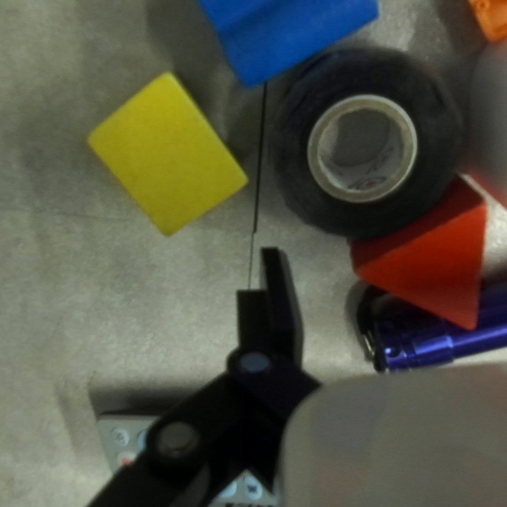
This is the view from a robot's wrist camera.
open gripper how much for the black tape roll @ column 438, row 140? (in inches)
2.1in
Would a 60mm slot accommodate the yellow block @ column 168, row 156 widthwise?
yes
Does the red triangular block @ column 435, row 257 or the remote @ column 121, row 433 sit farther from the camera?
the remote
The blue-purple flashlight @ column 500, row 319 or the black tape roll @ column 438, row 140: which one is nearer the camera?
the black tape roll
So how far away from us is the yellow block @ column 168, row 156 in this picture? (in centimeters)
15.1cm
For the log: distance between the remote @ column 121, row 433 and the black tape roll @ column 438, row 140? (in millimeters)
172mm
